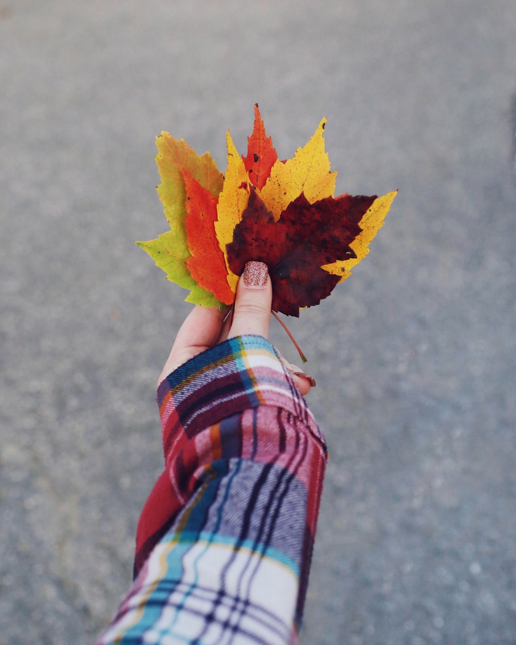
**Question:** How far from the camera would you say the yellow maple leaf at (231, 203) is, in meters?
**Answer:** ~0.44 m

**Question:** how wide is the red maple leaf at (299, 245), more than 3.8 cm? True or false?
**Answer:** True

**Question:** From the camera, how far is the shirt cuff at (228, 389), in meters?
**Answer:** ~0.44 m

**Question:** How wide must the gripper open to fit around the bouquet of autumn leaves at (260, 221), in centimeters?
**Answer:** ~14 cm

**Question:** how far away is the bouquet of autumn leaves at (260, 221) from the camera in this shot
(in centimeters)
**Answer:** ~45 cm

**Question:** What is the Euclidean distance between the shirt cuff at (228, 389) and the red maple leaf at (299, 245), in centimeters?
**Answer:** ~11 cm

